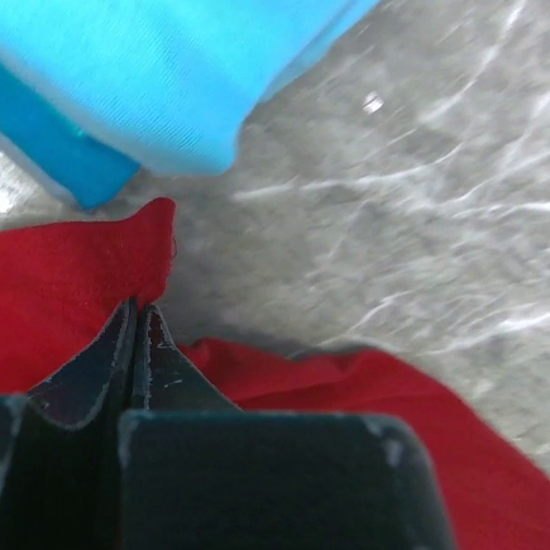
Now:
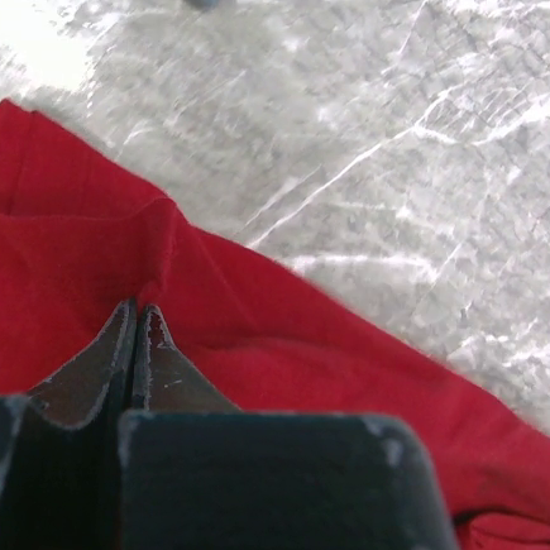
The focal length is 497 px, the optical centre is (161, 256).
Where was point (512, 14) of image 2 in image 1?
[485, 216]
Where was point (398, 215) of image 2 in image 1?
hidden
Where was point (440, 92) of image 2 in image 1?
[384, 298]
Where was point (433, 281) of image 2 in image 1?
hidden
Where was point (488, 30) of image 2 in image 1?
[451, 233]
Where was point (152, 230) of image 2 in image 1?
moved
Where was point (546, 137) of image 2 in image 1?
[531, 350]
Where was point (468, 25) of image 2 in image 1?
[423, 227]
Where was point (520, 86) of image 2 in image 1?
[494, 294]
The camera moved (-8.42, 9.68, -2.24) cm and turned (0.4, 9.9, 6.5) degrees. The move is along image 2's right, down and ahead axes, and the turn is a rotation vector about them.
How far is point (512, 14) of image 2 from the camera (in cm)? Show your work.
Match in image 1: (485, 216)
Lens distortion: too large to triangulate
Estimated depth ≈ 25.6 cm
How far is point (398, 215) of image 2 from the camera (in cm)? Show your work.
Match in image 1: hidden, so can't triangulate
Estimated depth ≈ 26.9 cm
